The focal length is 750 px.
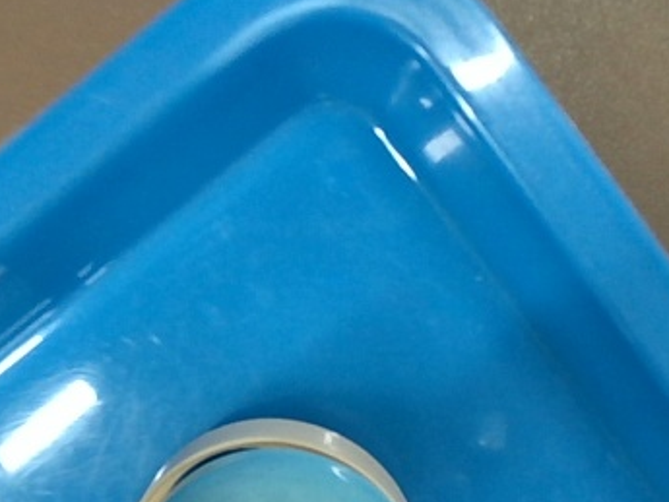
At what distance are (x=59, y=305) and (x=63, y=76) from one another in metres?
0.051

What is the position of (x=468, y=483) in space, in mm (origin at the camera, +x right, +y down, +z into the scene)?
(30, 53, 166)

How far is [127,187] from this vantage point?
14.7cm

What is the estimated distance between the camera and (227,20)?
5.35 inches

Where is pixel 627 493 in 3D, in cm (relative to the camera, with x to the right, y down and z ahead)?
(6.6, 5.5, 16.5)

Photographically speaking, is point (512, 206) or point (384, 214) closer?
point (512, 206)

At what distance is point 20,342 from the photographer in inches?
6.58

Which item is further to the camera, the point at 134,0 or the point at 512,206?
the point at 134,0

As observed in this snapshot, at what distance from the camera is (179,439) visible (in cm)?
16.8

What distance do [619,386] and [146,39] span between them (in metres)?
0.111

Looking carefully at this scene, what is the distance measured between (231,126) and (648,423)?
103 millimetres

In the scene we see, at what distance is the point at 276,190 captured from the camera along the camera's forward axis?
166mm

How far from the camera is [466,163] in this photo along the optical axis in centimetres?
14.8

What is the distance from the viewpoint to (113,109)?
136 mm

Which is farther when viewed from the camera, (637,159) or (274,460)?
(637,159)

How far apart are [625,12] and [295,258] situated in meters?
0.088

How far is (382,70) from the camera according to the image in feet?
0.485

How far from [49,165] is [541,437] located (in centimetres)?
11.7

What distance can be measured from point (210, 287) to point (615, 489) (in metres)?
0.102

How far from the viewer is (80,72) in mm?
170

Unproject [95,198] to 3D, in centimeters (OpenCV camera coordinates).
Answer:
(-4.5, -1.0, 14.4)
